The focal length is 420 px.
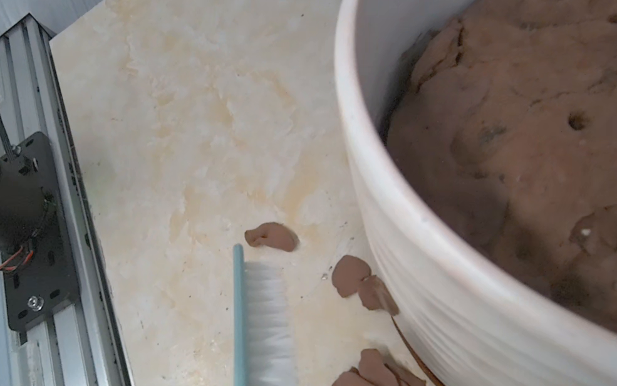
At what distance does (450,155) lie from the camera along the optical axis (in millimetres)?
176

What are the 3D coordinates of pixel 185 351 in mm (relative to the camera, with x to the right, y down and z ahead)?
(-88, 106, 282)

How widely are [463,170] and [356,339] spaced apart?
13.1 centimetres

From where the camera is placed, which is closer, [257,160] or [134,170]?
[257,160]

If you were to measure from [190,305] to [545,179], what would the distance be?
231 millimetres

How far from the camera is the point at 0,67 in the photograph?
499 millimetres

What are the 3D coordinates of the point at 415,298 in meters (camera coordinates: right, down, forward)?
(0.032, 0.032, 0.138)

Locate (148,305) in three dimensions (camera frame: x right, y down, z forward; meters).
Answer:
(-0.125, 0.082, 0.305)

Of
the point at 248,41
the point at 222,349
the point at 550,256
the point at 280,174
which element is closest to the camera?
the point at 550,256

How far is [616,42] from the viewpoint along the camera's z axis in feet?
0.573

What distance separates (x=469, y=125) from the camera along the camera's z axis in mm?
177

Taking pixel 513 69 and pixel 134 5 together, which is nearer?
pixel 513 69

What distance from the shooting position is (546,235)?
0.153 meters

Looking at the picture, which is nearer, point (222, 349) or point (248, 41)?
point (222, 349)

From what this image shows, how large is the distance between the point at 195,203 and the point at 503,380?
26.1cm

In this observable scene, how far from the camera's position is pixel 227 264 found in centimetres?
30.5

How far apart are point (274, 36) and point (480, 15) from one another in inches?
9.22

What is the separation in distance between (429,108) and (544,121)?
0.039 meters

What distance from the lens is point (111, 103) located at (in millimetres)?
422

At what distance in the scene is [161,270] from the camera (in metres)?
0.316

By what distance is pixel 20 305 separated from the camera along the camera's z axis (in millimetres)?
320

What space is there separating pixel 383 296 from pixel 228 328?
0.106 metres

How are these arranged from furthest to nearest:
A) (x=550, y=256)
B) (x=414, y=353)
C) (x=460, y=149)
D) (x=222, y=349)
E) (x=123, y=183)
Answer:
1. (x=123, y=183)
2. (x=222, y=349)
3. (x=414, y=353)
4. (x=460, y=149)
5. (x=550, y=256)
